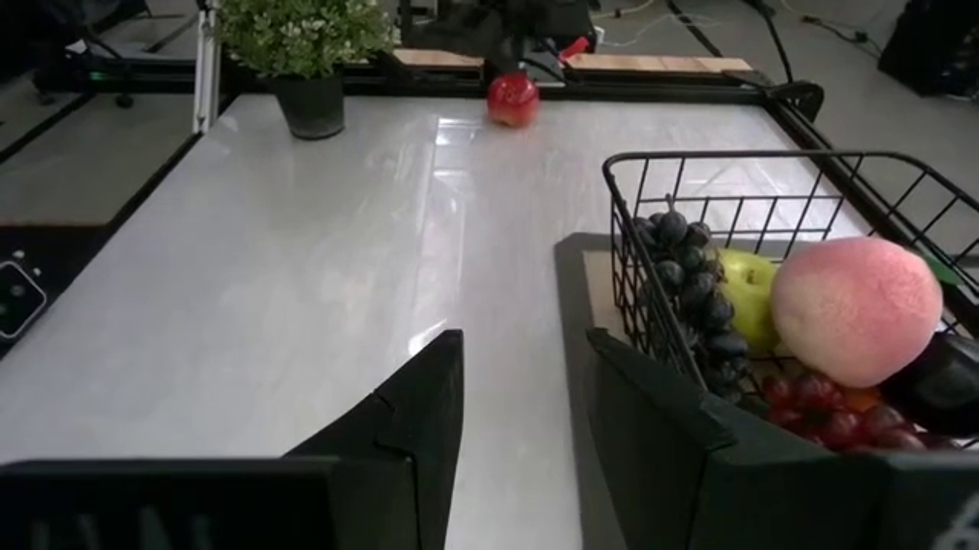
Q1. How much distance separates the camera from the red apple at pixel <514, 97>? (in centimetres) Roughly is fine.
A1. 58 centimetres.

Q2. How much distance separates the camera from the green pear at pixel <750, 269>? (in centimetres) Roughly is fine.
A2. 33 centimetres.

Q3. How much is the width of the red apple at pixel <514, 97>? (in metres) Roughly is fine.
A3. 0.06 metres.

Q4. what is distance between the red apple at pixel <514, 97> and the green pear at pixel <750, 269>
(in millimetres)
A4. 347 millimetres.

